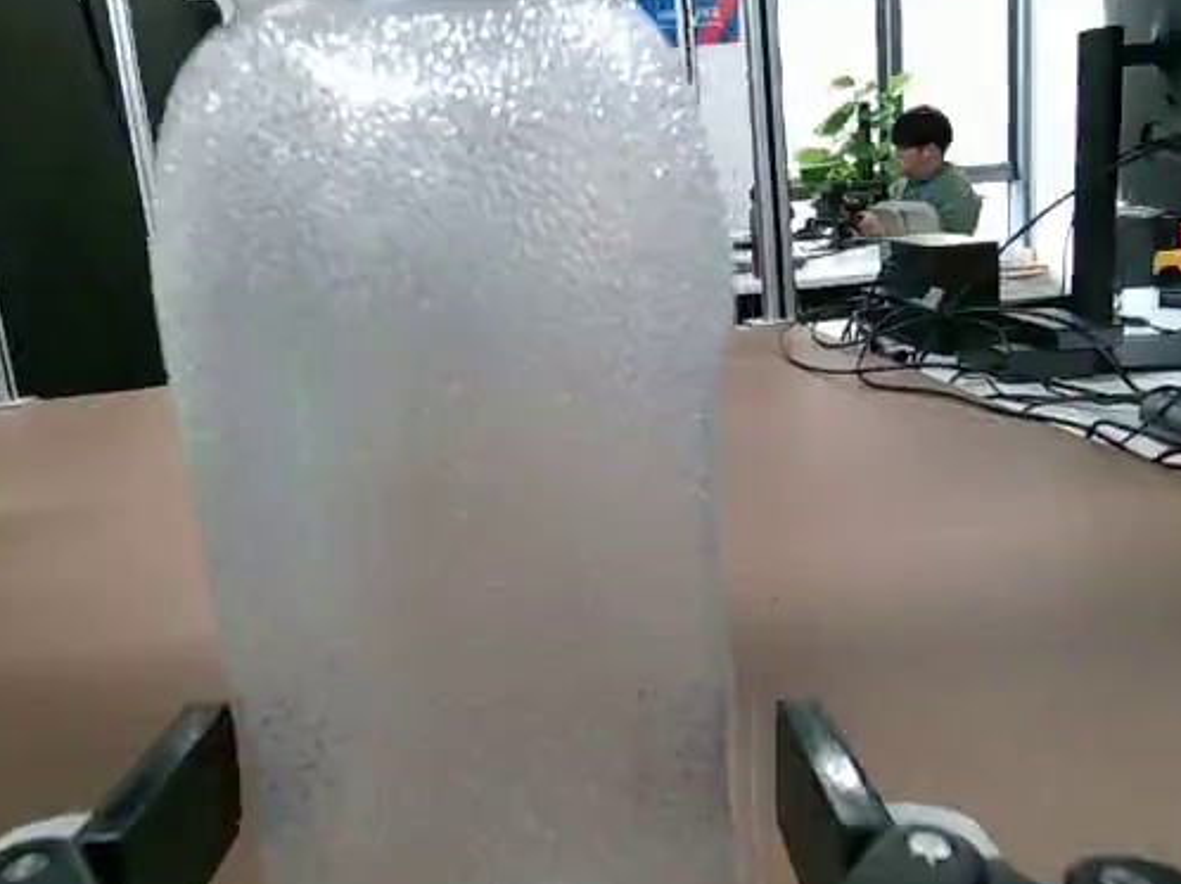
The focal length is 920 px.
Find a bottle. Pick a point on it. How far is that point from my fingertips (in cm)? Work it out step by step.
Where the fingertips would meet: pixel (514, 714), depth ≈ 15.6 cm
Bottle: pixel (468, 413), depth ≈ 11.3 cm
Forward = object depth - fingertip depth = 11.3 - 15.6 = -4.3 cm
Right of the fingertips ≈ -0.3 cm
Down from the fingertips ≈ -5.2 cm
Distance = √(forward² + right² + down²) = √((-4.3)² + (-0.3)² + (-5.2)²) = 6.8 cm
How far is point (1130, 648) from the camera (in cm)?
37.1
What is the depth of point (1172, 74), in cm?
86.9
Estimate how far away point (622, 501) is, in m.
0.12
